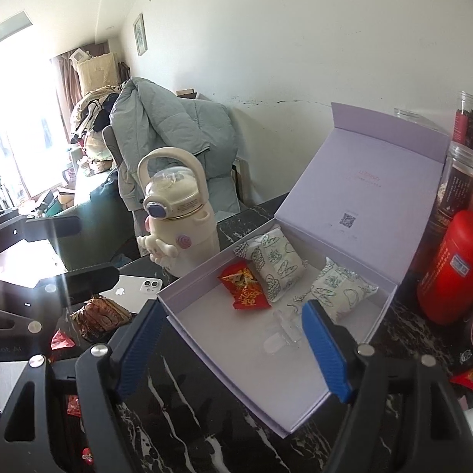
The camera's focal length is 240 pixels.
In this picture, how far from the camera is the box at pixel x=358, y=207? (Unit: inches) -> About 12.3 inches from the camera.
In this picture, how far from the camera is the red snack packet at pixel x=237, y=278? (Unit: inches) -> About 12.8 inches from the camera.
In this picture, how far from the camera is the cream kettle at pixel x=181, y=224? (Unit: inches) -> About 11.7 inches from the camera.
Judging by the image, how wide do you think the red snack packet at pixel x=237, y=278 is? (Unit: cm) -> Somewhere near 4.1 centimeters.
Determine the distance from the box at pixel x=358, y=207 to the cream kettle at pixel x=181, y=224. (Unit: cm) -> That's roughly 25.5 centimeters.
